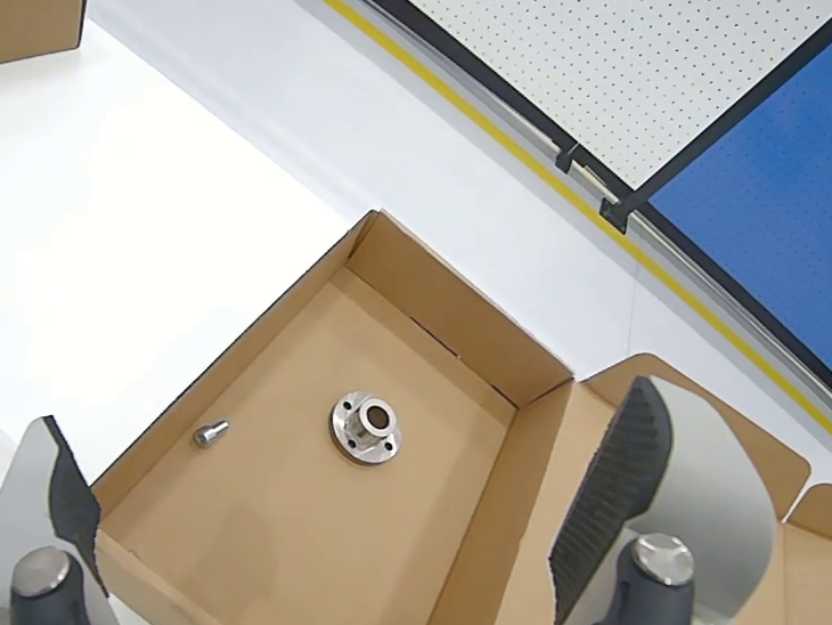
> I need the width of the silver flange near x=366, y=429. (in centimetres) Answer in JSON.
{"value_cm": 4.6}
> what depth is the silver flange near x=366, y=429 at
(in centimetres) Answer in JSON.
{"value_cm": 37.5}
